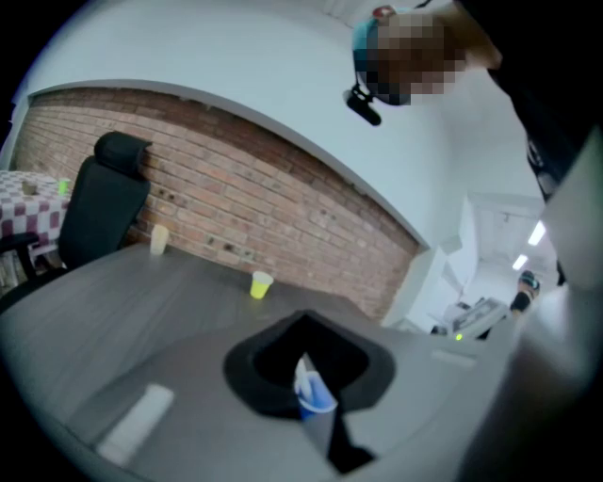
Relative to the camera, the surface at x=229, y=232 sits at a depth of 594 mm.
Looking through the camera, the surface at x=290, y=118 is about 459 mm away.
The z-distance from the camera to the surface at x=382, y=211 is 881 mm.
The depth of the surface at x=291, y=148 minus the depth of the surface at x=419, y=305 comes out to -452 mm.
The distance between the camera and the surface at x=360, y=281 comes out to 936 mm.
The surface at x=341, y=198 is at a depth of 754 mm.
